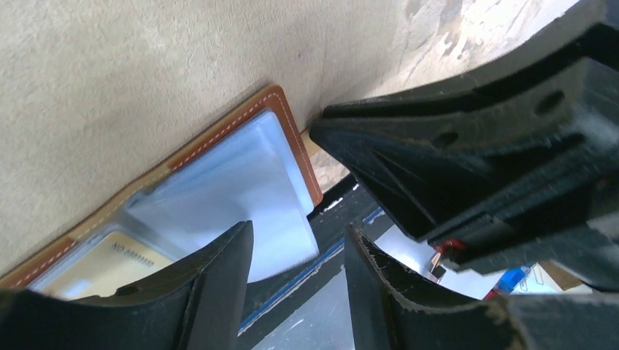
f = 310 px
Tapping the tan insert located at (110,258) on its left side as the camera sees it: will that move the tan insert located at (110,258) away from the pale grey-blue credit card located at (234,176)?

No

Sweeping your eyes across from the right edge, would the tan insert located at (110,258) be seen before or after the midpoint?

After

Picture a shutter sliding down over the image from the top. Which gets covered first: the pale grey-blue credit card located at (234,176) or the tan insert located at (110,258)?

The pale grey-blue credit card

